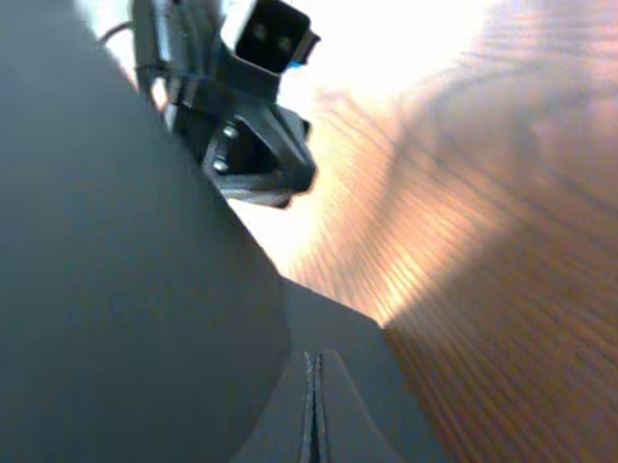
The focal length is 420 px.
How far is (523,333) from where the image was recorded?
197 mm

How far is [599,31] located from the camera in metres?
0.237

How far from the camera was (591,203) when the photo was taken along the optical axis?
19.5 centimetres

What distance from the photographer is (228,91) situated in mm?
252

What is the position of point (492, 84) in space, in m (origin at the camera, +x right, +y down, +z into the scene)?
(0.135, -0.109, 0.306)

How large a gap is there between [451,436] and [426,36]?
1.302 feet

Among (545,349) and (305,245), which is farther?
(305,245)

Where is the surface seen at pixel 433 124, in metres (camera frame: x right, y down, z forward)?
(0.105, -0.091, 0.354)

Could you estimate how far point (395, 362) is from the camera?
0.265m

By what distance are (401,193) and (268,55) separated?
15.9 cm

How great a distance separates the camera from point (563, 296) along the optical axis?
0.188 metres

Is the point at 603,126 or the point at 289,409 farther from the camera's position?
the point at 603,126

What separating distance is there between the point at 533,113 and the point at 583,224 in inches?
3.64

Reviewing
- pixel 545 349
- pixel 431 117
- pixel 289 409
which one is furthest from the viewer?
pixel 431 117

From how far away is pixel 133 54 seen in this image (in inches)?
11.96

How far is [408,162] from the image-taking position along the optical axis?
1.189 ft

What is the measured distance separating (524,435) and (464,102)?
0.245m
